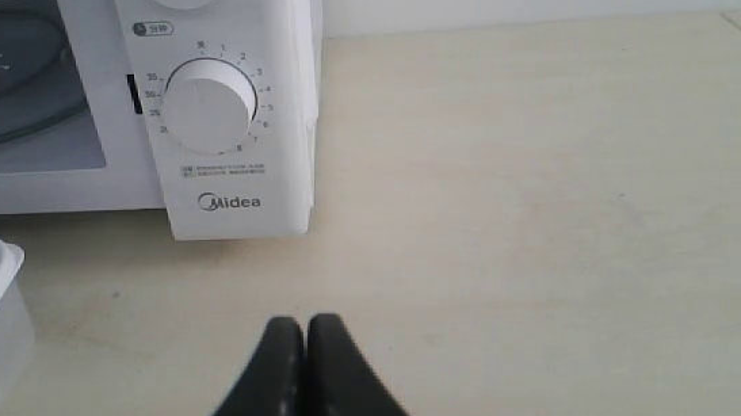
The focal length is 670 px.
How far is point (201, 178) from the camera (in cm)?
36.4
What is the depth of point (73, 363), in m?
0.339
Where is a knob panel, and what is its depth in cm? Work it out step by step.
Location: (210, 106)
Opposite edges: (193, 152), (224, 61)
Apparent size = √((224 − 193)² + (152 − 61)²) = 96 px
Physical size ≈ 4.9 cm
Depth = focal length × physical size ÷ apparent size = 670 × 4.9 ÷ 96 = 34.2 cm
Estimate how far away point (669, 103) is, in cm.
49.9
